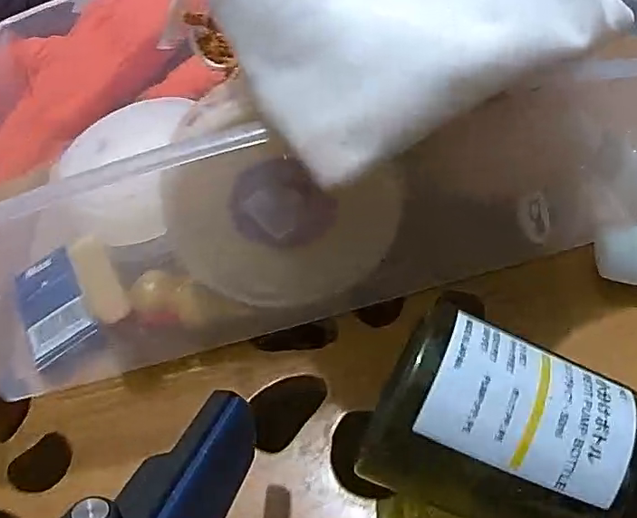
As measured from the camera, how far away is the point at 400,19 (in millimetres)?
103

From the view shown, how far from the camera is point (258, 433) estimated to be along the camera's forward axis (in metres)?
0.151

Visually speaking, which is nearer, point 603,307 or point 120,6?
point 603,307

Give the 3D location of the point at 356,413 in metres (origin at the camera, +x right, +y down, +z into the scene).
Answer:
(0.009, 0.043, 0.150)

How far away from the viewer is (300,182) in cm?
12.6

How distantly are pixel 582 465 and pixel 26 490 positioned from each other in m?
0.157

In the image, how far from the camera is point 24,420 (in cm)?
16.3

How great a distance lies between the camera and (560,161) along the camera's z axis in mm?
139

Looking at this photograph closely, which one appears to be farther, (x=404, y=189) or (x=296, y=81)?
(x=404, y=189)

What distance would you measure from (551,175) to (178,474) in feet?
0.393

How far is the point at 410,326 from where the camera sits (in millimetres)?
166

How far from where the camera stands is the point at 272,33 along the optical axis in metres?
0.106

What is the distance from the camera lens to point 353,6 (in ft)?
0.339

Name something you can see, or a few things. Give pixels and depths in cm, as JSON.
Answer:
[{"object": "white pouch", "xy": [401, 23], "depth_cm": 10.2}]

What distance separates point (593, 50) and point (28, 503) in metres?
0.205

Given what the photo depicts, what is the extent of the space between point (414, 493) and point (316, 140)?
0.226ft

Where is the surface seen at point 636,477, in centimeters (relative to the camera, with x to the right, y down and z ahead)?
(6.0, 4.4, 9.0)
